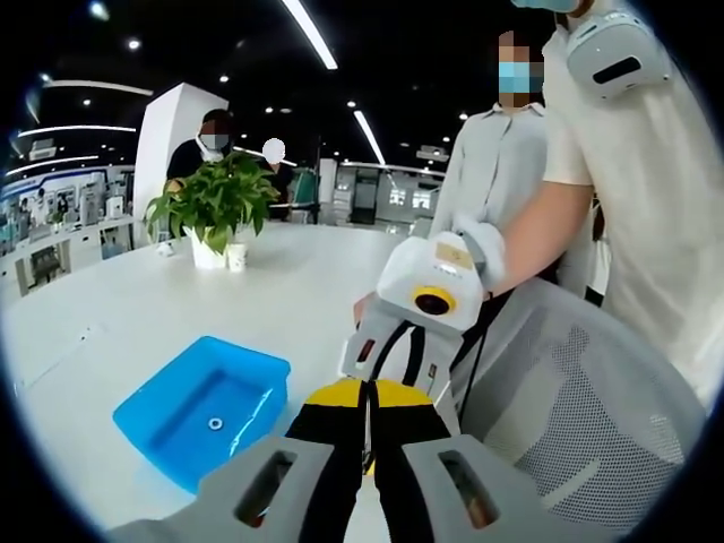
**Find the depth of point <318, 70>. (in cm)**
I'd estimate 228cm.

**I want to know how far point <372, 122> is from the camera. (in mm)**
The camera is 3756mm from point <372, 122>.

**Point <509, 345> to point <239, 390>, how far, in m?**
It comes to 0.36m.

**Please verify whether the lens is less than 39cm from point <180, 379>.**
yes

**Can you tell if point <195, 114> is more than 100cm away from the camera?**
yes

